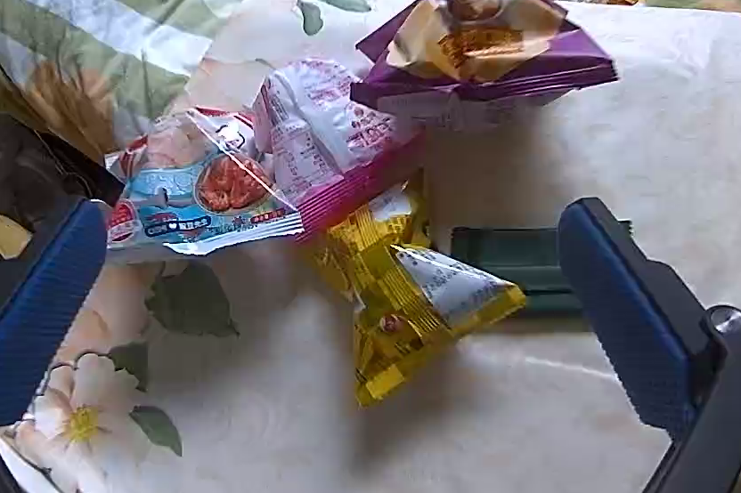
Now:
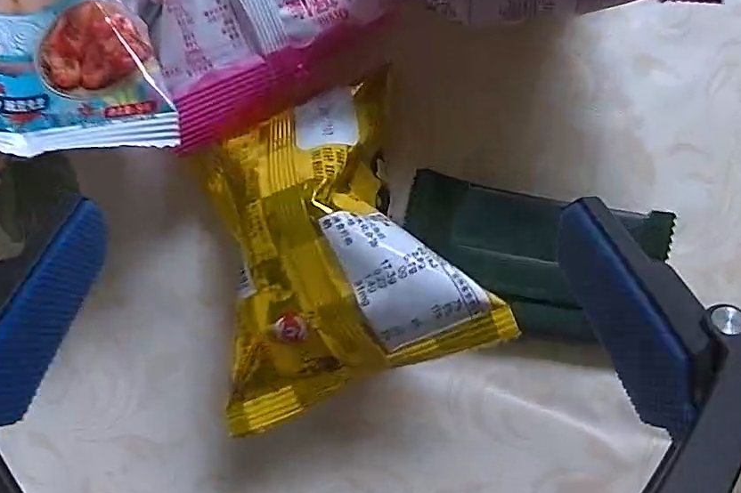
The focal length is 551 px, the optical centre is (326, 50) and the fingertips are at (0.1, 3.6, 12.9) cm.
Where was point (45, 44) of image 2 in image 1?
[200, 185]
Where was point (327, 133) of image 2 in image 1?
[392, 210]
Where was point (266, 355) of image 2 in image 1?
[376, 345]
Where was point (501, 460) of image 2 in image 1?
[547, 408]
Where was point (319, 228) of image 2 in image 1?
[397, 259]
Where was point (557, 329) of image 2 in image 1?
[563, 307]
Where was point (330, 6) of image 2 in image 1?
[379, 136]
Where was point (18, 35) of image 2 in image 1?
[179, 181]
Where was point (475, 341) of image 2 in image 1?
[501, 310]
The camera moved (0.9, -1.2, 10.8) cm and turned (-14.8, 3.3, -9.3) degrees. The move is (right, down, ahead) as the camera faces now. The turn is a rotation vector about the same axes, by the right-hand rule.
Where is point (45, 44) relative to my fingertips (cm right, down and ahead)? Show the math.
Same point in image 1: (200, 185)
Lens distortion: too large to triangulate
Estimated depth: about 16.4 cm
Right of the camera: about -9.2 cm
Down from the camera: about -0.2 cm
Offset = (right, down, depth) - fingertips = (-9.2, -0.2, 16.4) - (0.1, 3.6, 12.9) = (-9.3, -3.8, 3.5) cm
Between the fingers? no
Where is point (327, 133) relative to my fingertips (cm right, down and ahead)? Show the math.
Same point in image 1: (392, 210)
Lens distortion: too large to triangulate
Estimated depth: about 16.9 cm
Right of the camera = (x - centre x) * depth / focal length = (327 - 326) * 16.9 / 551 = 0.0 cm
Down from the camera = (y - centre y) * depth / focal length = (133 - 50) * 16.9 / 551 = 2.5 cm
Offset = (right, down, depth) - fingertips = (0.0, 2.5, 16.9) - (0.1, 3.6, 12.9) = (-0.1, -1.1, 4.0) cm
Between the fingers? no
